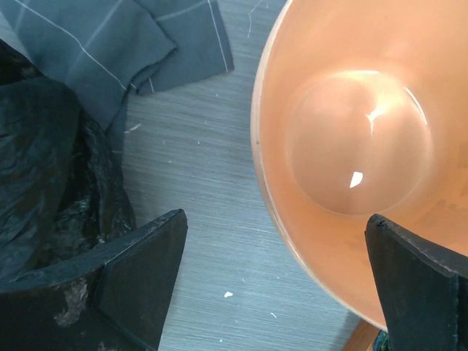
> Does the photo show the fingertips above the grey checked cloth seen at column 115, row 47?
no
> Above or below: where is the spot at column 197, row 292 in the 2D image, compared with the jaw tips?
below
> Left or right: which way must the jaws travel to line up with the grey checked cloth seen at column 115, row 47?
left
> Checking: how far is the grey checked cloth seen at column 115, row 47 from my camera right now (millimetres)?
357 mm
